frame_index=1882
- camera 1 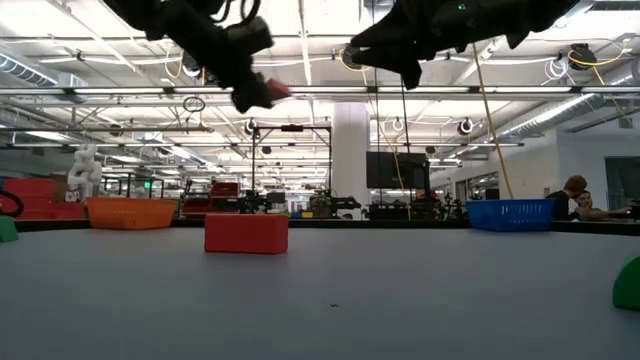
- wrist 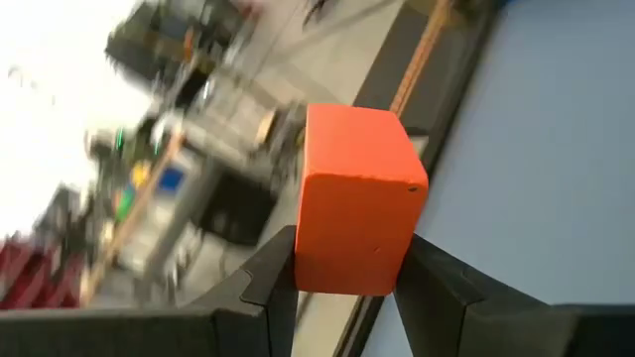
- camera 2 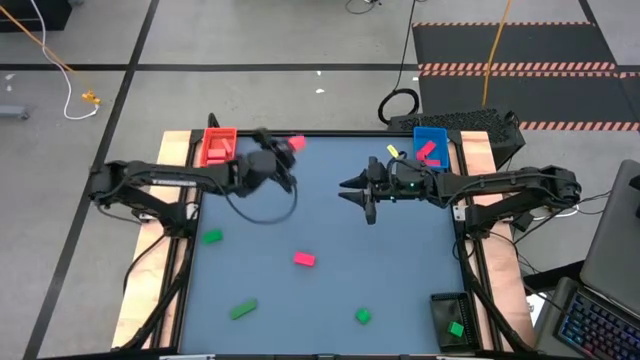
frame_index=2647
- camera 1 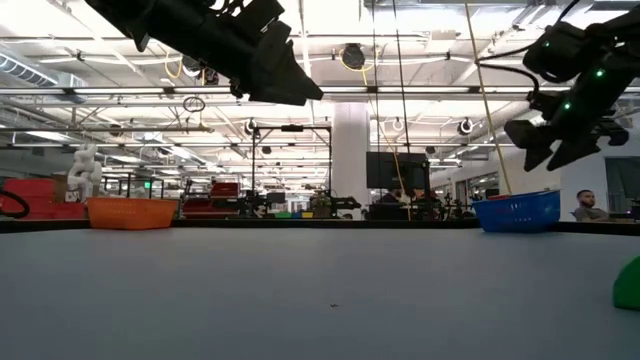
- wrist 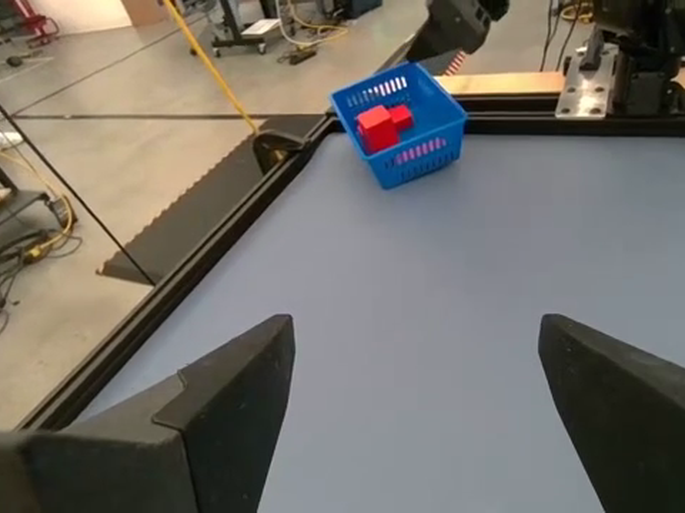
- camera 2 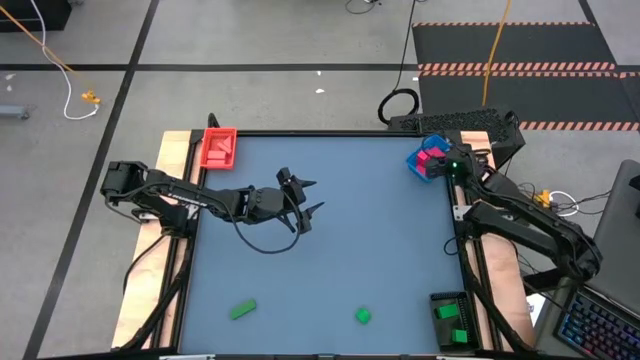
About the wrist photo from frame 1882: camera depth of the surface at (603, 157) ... 0.9 feet
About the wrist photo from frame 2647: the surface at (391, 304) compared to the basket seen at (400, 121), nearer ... The surface at (391, 304)
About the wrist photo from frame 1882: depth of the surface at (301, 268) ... 0.3 feet
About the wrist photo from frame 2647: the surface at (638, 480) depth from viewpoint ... 0.2 feet
